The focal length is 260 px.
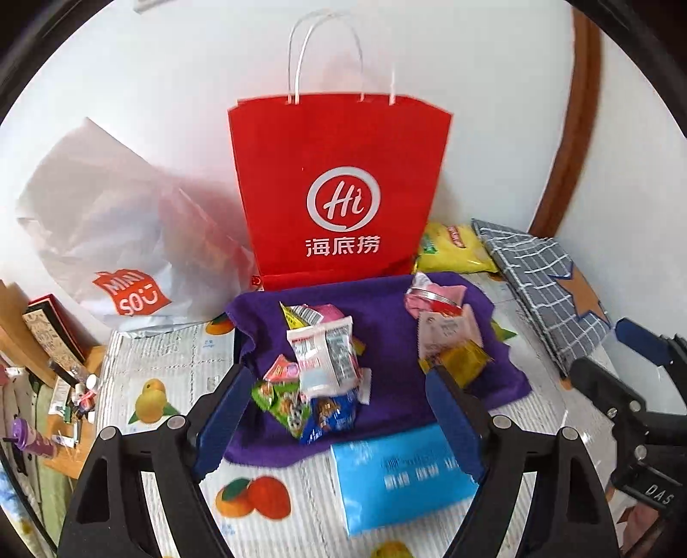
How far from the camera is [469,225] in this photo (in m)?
0.512

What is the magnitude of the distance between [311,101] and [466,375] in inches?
12.42

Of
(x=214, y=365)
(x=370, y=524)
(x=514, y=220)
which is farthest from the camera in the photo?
(x=514, y=220)

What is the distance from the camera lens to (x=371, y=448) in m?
0.199

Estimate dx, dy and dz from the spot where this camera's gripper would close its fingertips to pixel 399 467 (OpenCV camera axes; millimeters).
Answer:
(51, 108, 55)

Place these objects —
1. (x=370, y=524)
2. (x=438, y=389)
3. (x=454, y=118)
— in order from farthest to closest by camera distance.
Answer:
1. (x=454, y=118)
2. (x=370, y=524)
3. (x=438, y=389)

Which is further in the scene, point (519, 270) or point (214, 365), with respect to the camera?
point (519, 270)

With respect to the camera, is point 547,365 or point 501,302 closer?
point 547,365

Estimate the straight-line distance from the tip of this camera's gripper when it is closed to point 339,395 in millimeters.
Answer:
125

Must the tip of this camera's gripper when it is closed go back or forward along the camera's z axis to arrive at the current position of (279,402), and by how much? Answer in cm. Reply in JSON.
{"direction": "forward", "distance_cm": 10.6}

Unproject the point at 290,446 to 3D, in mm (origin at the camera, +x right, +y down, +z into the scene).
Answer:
(-45, 140, 218)

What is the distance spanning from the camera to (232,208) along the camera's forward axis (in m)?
0.375

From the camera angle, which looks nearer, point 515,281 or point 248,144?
point 248,144

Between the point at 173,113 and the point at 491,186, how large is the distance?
0.587 meters

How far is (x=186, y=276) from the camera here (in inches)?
10.45

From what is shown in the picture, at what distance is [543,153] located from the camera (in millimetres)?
401

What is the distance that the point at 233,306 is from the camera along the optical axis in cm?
31.9

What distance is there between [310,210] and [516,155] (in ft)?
1.542

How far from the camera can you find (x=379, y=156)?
24.4 centimetres

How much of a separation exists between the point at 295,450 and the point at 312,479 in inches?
1.87

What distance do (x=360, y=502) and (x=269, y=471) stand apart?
0.109 m

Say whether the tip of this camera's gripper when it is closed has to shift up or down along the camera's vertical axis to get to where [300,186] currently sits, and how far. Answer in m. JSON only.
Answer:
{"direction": "up", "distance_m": 0.152}

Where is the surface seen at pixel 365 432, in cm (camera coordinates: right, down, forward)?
(2.7, 13.7, 24.5)

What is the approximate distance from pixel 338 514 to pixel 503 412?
23.3 centimetres

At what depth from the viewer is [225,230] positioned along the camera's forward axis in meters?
0.395

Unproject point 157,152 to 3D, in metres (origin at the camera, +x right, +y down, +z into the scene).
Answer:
(-0.263, -0.211, 0.271)

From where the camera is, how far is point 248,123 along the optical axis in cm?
19.3
